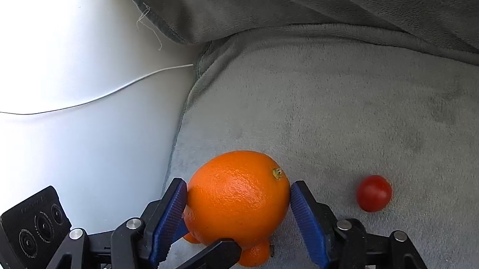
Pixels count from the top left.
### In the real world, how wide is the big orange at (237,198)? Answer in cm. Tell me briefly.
Best guess: 5.9 cm.

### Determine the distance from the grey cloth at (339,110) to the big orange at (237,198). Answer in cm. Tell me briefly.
approx 10.5 cm

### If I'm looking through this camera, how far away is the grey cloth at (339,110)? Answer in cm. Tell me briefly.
The depth is 14.9 cm.

